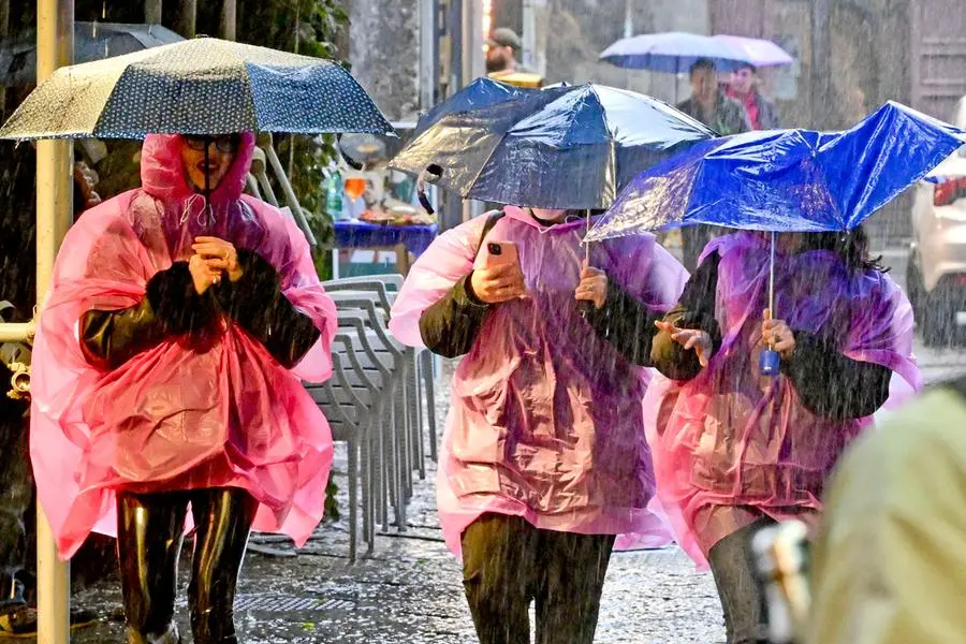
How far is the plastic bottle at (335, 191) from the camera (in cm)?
2407.0
